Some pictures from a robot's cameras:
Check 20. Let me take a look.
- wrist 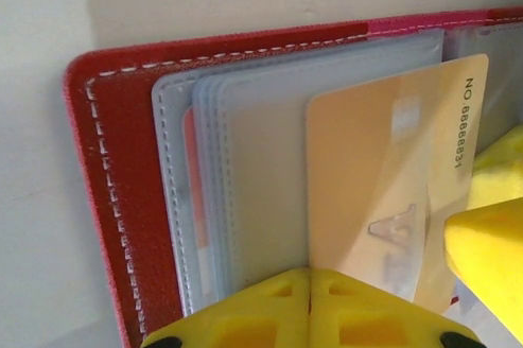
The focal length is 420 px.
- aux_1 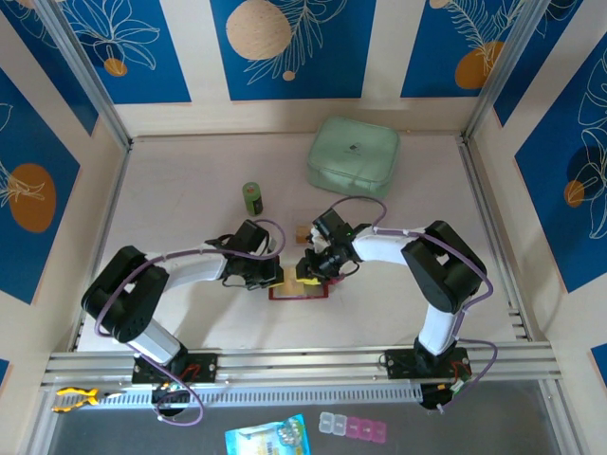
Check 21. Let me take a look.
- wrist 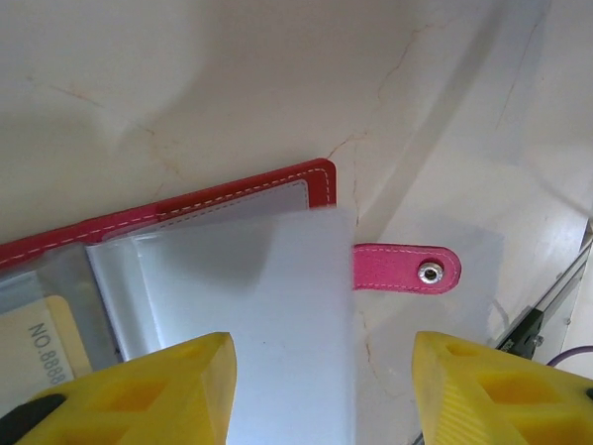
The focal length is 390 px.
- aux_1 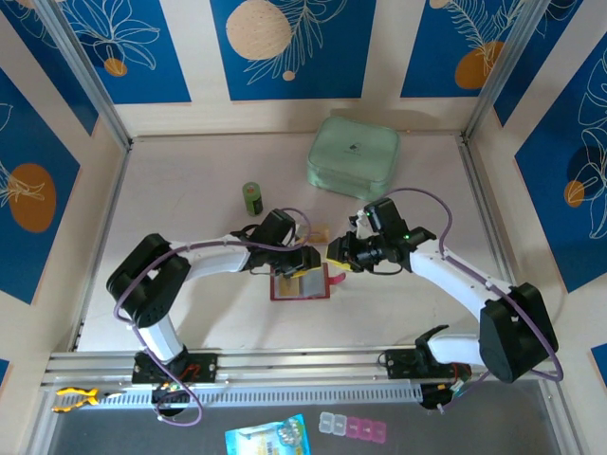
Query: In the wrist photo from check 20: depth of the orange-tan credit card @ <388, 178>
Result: Roughly 9.9 cm from the viewpoint.
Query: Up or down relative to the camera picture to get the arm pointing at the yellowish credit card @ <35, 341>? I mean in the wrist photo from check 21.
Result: The gripper should go up.
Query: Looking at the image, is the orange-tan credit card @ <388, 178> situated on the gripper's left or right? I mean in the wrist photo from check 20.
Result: Hmm, right.
